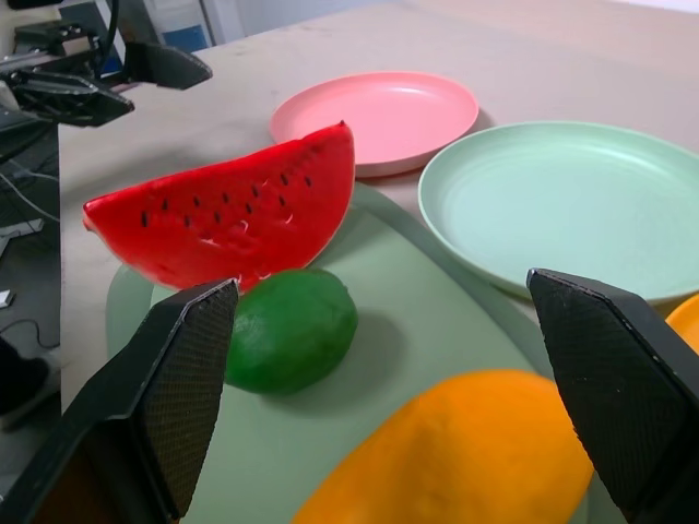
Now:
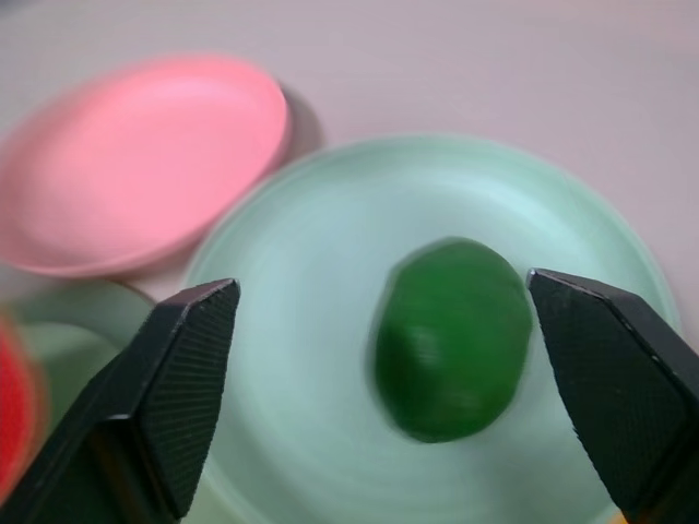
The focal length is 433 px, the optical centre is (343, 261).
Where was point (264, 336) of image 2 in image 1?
[456, 221]
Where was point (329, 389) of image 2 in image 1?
[502, 249]
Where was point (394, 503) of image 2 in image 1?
hidden
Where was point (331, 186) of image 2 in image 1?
[501, 152]
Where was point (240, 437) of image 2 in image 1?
[442, 264]
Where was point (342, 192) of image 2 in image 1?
[509, 157]
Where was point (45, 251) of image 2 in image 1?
hidden
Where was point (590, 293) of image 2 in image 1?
on the gripper
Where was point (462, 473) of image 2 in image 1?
hidden
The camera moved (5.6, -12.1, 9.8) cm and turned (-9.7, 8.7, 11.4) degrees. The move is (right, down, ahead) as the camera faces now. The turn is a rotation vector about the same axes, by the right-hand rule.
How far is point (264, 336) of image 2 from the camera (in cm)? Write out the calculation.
Same point in image 1: (456, 221)
Lens distortion: small
Corrected for the turn = (456, 221) rotated by (9.7, -8.7, -11.4) degrees = (373, 132)
Shift in y = 132 - 336 = -204 px
Pixels from centre = 132 - 261 = -129 px
Depth = (focal length · move down - pixels from centre · move ahead) / shift = (433 · (-12.1) - (-129) · 9.8) / (-204) = (-5239.3 - (-1264.2)) / (-204) = -3975.1 / (-204) = 19.5 cm
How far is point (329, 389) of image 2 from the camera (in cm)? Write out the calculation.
Same point in image 1: (502, 249)
Lens distortion: small
Corrected for the turn = (502, 249) rotated by (9.7, -8.7, -11.4) degrees = (421, 152)
Shift in y = 152 - 389 = -237 px
Pixels from centre = 152 - 261 = -109 px
Depth = (focal length · move down - pixels from centre · move ahead) / shift = (433 · (-12.1) - (-109) · 9.8) / (-237) = (-5239.3 - (-1068.2)) / (-237) = -4171.1 / (-237) = 17.6 cm
